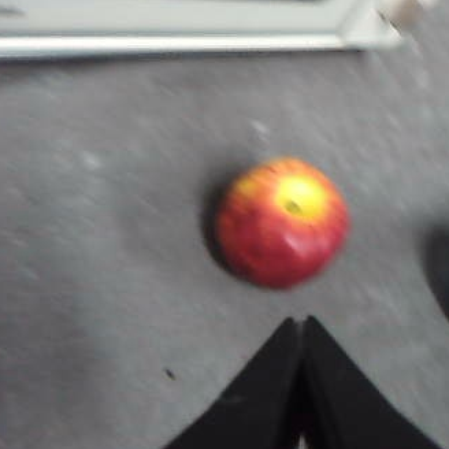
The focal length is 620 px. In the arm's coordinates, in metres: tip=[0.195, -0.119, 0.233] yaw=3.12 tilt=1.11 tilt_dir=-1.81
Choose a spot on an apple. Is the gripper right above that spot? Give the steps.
Apple: pixel (281, 222)
Where the gripper would land: below the image
Gap right in the image ~ 0.054 m
Gap up in the image ~ 0.152 m
Image right, in the arm's axes = (cos(yaw), sin(yaw)) = (cos(3.12), sin(3.12)) = (-1.000, 0.022)
Image up, in the arm's axes = (-sin(yaw), cos(yaw)) = (-0.022, -1.000)
Move = gap right * image right + gap up * image up = 0.054 * (-1.000, 0.022) + 0.152 * (-0.022, -1.000) = (-0.057, -0.151) m
New position = tip + move = (0.195, -0.119) + (-0.057, -0.151) = (0.138, -0.270) m
Length of the move = sqrt((-0.057)**2 + (-0.151)**2) = 0.161 m
Lined up (within 0.02 m)? 0.161 >= 0.02, so no
